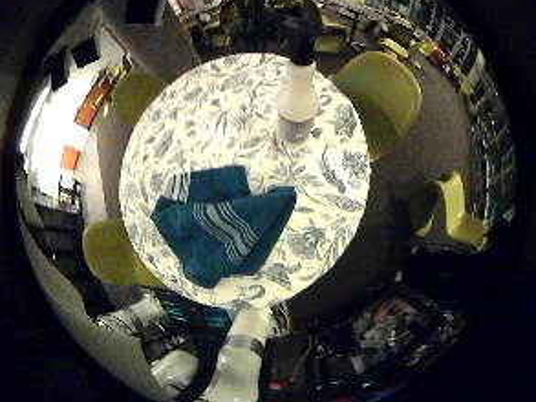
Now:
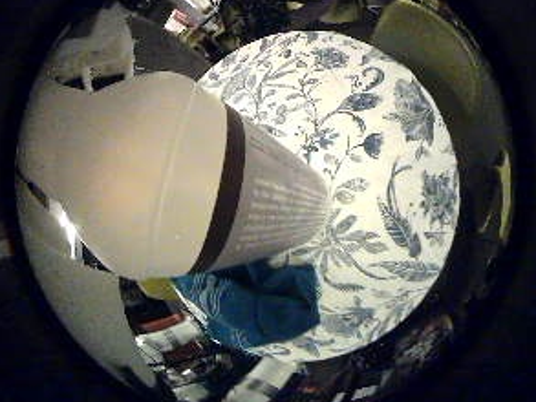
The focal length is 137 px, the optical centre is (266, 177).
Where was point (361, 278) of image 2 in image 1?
[311, 203]
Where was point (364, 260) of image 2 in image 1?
[311, 191]
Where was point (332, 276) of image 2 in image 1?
hidden
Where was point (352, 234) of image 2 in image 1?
[303, 176]
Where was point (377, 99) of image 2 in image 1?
[323, 111]
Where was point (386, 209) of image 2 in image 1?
[322, 164]
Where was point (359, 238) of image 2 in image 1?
[307, 178]
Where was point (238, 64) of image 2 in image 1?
[239, 67]
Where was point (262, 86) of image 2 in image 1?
[257, 88]
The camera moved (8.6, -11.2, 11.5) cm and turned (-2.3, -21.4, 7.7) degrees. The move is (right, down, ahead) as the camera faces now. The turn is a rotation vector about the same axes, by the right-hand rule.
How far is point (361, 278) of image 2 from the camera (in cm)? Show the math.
In image 1: (311, 203)
Lens distortion: too large to triangulate
Estimated depth ≈ 13.6 cm
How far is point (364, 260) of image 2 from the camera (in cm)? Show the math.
In image 1: (311, 191)
Lens distortion: too large to triangulate
Estimated depth ≈ 14.0 cm
